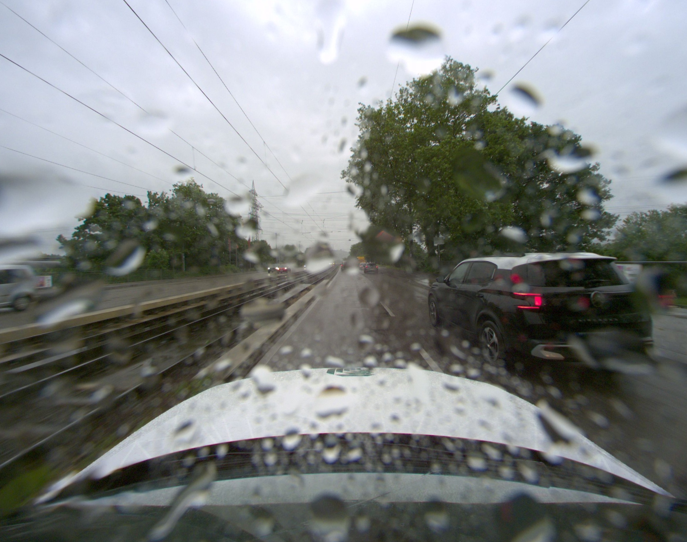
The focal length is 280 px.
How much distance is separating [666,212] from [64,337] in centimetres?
7041

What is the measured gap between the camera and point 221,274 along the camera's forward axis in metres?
48.7

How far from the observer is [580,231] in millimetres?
26907

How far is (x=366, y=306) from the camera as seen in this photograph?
381 inches

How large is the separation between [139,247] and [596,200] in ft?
166

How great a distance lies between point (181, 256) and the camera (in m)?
39.9

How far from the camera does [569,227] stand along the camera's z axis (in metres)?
26.8

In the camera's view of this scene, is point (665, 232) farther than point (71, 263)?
Yes

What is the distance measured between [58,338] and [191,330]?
3017 millimetres

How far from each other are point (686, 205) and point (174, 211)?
77.2 metres

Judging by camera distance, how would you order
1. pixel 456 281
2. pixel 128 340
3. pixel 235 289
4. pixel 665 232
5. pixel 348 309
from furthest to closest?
pixel 665 232 > pixel 235 289 > pixel 348 309 > pixel 128 340 > pixel 456 281

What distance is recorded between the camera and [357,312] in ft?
28.1

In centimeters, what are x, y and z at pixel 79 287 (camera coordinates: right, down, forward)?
(-2127, 126, 2324)

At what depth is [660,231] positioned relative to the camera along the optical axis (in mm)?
40432

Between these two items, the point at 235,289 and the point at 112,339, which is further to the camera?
the point at 235,289

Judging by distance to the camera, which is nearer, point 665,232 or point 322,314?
point 322,314

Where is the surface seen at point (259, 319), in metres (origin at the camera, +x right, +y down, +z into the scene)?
(-2.43, 1.39, 8.40)

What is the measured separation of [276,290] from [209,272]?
1197 inches

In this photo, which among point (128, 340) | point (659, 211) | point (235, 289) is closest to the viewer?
point (128, 340)

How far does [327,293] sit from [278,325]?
7.50m

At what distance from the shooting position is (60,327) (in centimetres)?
794

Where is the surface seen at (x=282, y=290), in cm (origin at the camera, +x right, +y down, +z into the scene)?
(-362, 116, 1719)

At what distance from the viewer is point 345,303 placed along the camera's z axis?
10577 millimetres
